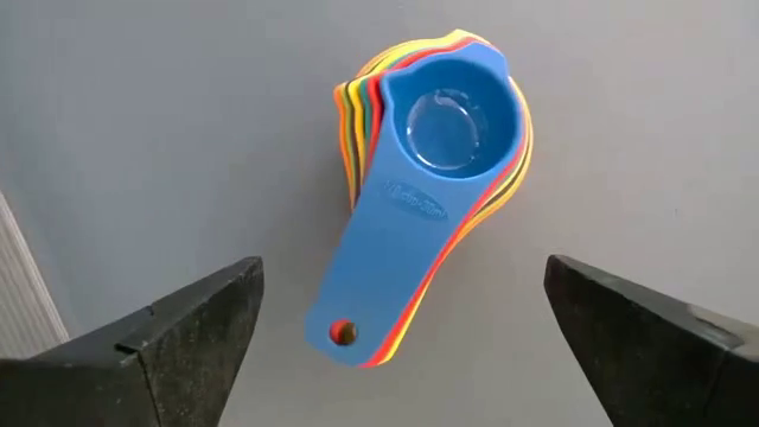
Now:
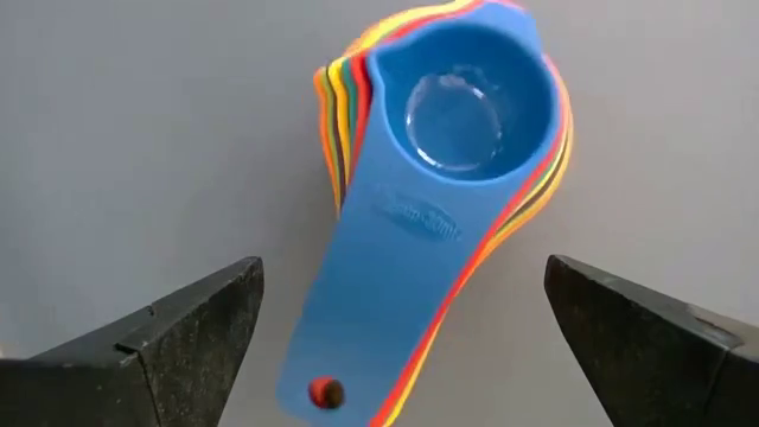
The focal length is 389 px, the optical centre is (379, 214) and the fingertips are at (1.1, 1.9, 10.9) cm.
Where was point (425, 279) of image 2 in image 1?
[418, 249]
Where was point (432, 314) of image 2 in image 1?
[422, 276]
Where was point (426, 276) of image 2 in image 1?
[418, 247]
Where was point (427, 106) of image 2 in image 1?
[424, 119]
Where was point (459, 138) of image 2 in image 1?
[448, 145]
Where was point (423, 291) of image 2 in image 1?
[416, 257]
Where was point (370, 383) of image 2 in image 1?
[375, 323]
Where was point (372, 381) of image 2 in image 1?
[377, 321]
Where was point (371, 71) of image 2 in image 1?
[384, 93]
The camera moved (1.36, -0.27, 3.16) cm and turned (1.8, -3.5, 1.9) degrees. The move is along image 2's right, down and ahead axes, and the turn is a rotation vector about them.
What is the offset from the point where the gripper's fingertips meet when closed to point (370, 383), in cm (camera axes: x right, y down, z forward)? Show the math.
In image 1: (375, 323)
Lens distortion: small
Without the rotation = (375, 323) rotated by (-1.8, 3.5, -1.9) degrees = (403, 336)
Parallax in y = 336 - 383 = -47 px
Pixels from centre = 336 - 214 = 122 px
Depth = (focal length · move down - pixels from centre · move ahead) / parallax = (389 · (-0.27) - 122 · 3.16) / (-47) = (-105.03 - 385.52) / (-47) = -490.55 / (-47) = 10.4 cm
Right of the camera = (x - centre x) · depth / focal length = (370 - 379) · 10.4 / 389 = -0.2 cm
Down from the camera = (y - centre y) · depth / focal length = (383 - 214) · 10.4 / 389 = 4.5 cm
From the fingertips = (right, down, depth) - fingertips = (-0.2, 4.5, 10.4) - (1.1, 1.9, 10.9) = (-1.3, 2.6, -0.5) cm
Would the fingertips close on that exact spot? no
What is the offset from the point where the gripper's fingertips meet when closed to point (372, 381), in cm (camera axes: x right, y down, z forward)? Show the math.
In image 1: (377, 321)
Lens distortion: small
Without the rotation = (377, 321) rotated by (-1.8, 3.5, -1.9) degrees = (405, 334)
Parallax in y = 334 - 381 = -47 px
Pixels from centre = 334 - 214 = 120 px
Depth = (focal length · move down - pixels from centre · move ahead) / parallax = (389 · (-0.27) - 120 · 3.16) / (-47) = (-105.03 - 379.2) / (-47) = -484.23 / (-47) = 10.3 cm
Right of the camera = (x - centre x) · depth / focal length = (372 - 379) · 10.3 / 389 = -0.2 cm
Down from the camera = (y - centre y) · depth / focal length = (381 - 214) · 10.3 / 389 = 4.4 cm
From the fingertips = (right, down, depth) - fingertips = (-0.2, 4.4, 10.3) - (1.1, 1.9, 10.9) = (-1.3, 2.5, -0.6) cm
Would the fingertips close on that exact spot? no
